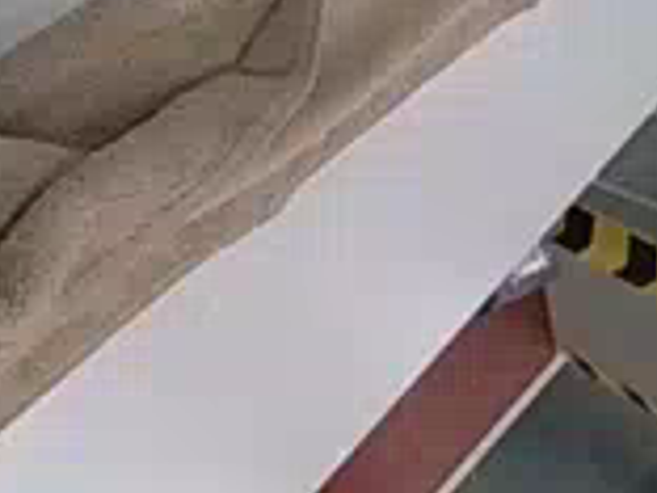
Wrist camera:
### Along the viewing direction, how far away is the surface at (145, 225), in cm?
35.2

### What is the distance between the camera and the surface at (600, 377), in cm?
311.3

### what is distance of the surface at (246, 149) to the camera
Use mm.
368

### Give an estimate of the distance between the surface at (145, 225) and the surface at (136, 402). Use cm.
11.4

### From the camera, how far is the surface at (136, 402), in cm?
42.8

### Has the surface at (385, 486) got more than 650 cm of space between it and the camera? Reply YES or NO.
NO

